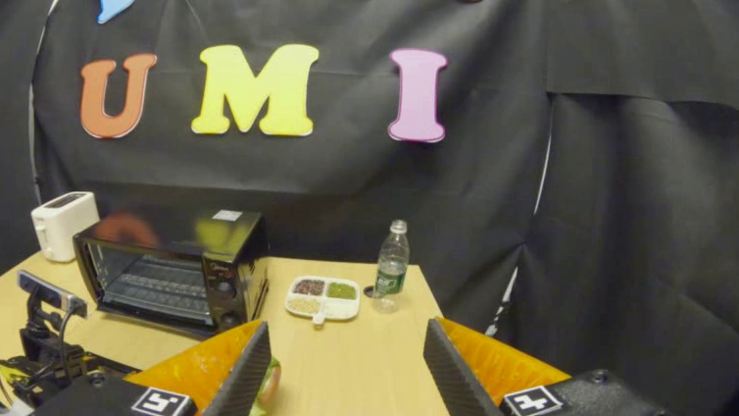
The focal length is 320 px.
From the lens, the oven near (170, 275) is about fifty-six centimetres away.
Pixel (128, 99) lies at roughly sixty-eight centimetres from the camera.
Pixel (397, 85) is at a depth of eighty centimetres.
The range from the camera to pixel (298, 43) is seventy-four centimetres.
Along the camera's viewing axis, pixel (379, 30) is seventy-six centimetres out.
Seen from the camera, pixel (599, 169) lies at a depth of sixty-eight centimetres.
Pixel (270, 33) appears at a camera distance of seventy-two centimetres.
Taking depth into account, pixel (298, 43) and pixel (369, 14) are twenty-three centimetres apart.
